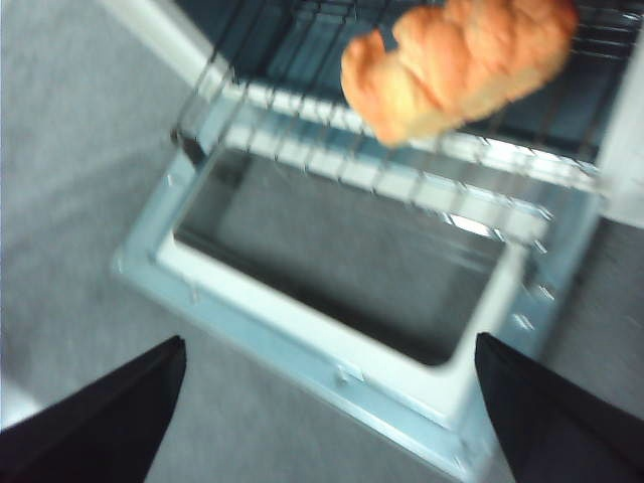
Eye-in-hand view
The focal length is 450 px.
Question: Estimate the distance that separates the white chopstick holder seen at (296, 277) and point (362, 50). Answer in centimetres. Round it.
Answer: I don't see the white chopstick holder anywhere in the frame.

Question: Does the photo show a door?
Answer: yep

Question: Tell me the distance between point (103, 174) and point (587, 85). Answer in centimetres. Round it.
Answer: around 41 cm

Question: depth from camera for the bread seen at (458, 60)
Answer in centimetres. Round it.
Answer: around 20 cm

